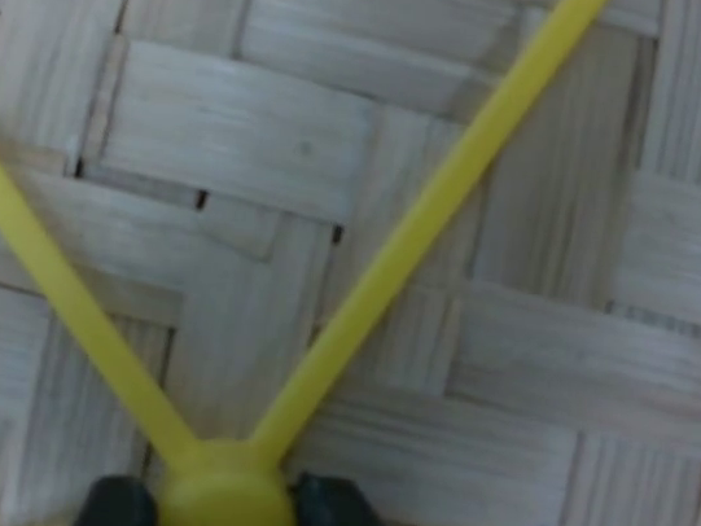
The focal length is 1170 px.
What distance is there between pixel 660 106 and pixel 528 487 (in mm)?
42

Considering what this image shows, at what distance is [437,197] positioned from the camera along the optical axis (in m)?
0.121

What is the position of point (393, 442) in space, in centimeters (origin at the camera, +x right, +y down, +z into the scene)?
(0.4, 1.8, 12.1)

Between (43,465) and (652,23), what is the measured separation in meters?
0.078

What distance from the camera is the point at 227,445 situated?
113 millimetres

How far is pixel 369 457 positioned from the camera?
0.120 m

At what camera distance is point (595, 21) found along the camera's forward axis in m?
0.127

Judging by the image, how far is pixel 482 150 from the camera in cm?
12.2

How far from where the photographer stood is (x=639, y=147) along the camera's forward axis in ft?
0.417

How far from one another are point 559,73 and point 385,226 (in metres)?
0.025

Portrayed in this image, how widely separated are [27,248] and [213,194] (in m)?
0.020

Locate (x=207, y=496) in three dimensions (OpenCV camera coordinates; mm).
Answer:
(-13, 22, 108)

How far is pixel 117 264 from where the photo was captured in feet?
0.387

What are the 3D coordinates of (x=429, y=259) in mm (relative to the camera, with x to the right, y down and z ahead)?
(8, 0, 123)

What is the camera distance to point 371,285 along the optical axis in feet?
0.385

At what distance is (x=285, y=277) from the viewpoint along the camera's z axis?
119mm

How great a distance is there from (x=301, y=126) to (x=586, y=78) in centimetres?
3.0
